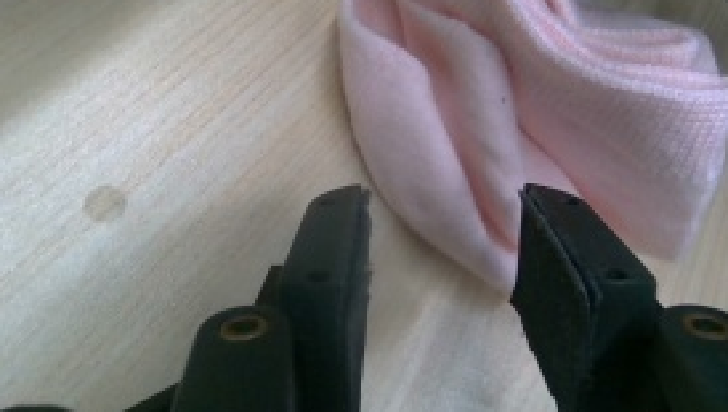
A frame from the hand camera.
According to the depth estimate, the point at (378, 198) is 12.3 centimetres from the camera.
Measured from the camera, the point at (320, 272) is 7.3 centimetres away.
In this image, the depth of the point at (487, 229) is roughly 11.2 centimetres.
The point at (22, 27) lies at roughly 9.9 centimetres from the camera.
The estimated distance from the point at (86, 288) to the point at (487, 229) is 7.1 centimetres.
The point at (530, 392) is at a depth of 12.6 centimetres.
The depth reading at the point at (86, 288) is 9.3 centimetres.
